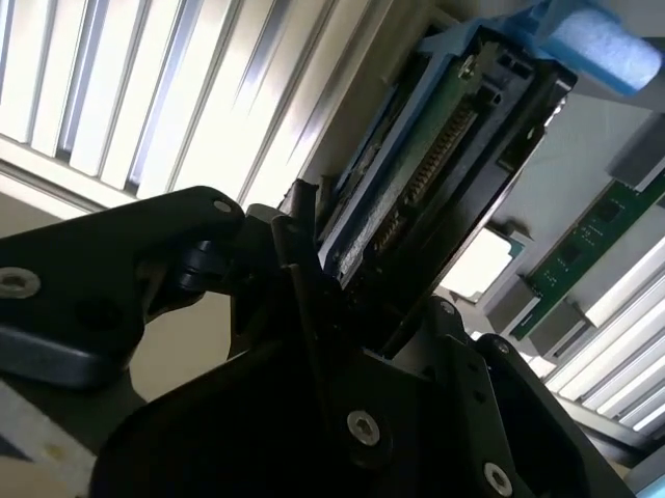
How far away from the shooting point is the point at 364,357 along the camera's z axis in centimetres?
8.3

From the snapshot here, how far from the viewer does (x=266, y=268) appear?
10.4 cm

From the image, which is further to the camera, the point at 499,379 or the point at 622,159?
the point at 622,159

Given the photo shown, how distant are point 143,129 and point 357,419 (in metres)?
0.225

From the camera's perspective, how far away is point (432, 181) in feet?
0.339

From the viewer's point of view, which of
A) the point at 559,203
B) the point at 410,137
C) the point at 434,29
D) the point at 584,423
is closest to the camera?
the point at 410,137

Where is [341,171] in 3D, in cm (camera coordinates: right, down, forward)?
(0.6, -4.2, 22.8)

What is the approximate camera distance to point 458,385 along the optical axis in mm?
85

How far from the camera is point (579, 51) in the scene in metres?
0.082

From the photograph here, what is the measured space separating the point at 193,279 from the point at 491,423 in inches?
2.85

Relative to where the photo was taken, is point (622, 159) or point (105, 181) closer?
point (622, 159)

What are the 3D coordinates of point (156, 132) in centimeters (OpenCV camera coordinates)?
(-10.1, -6.7, 23.8)

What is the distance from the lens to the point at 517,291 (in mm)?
251

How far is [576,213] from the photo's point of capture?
0.234 meters

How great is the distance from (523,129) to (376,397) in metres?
0.068

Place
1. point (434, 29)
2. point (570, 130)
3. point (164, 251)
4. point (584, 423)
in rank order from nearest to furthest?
point (164, 251) → point (434, 29) → point (570, 130) → point (584, 423)

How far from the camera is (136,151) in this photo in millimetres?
244

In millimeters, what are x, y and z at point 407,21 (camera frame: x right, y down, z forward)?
(36, -106, 192)

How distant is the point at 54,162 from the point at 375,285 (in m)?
0.236

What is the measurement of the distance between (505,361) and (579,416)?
0.936ft

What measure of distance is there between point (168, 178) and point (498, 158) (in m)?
0.209

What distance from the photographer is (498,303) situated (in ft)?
0.859

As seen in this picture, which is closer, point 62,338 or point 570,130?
point 62,338
